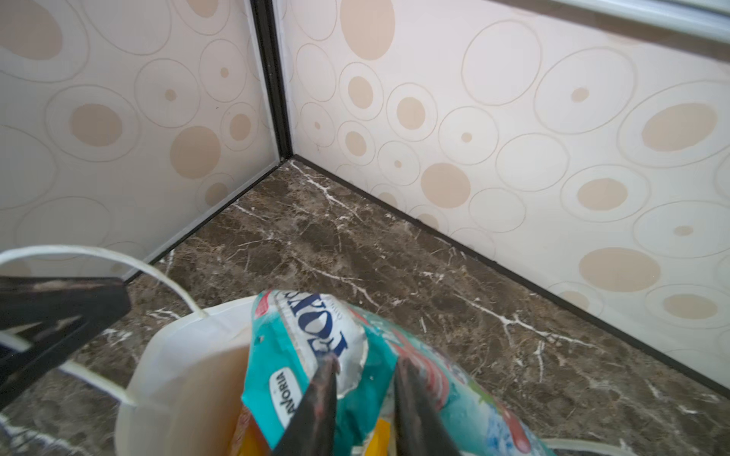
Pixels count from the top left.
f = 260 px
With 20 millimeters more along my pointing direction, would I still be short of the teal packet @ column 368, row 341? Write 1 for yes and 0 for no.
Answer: 0
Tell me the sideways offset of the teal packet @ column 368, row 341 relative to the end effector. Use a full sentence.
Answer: Compared with the fingertips, the teal packet @ column 368, row 341 sits off to the side by 3 millimeters right.
